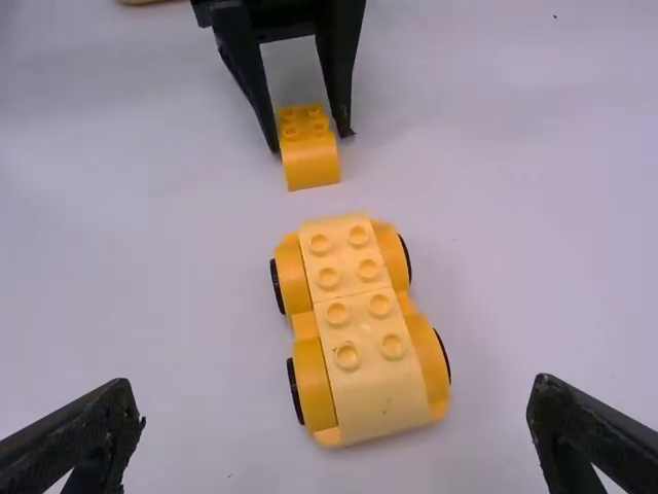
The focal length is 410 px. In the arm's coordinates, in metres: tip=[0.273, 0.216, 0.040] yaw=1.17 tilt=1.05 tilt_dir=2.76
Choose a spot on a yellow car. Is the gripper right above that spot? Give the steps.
Yellow car: pixel (355, 330)
Spot straight below the gripper: (338, 442)
Error right in the picture ≈ 0.006 m
Error up in the picture ≈ 0.034 m
Picture right, in the arm's axes = (cos(yaw), sin(yaw)) = (cos(1.17), sin(1.17)) = (0.390, 0.921)
Picture up, in the arm's axes = (-sin(yaw), cos(yaw)) = (-0.921, 0.390)
Move = error right × picture right + error up × picture up = 0.006 × (0.390, 0.921) + 0.034 × (-0.921, 0.390) = (-0.029, 0.019) m
Goal = tip + move = (0.273, 0.216) + (-0.029, 0.019) = (0.244, 0.235) m
Length of the move = √((-0.029)² + 0.019²) = 0.035 m
Lined up (within 0.02 m)? 0.035 ≥ 0.02, so no
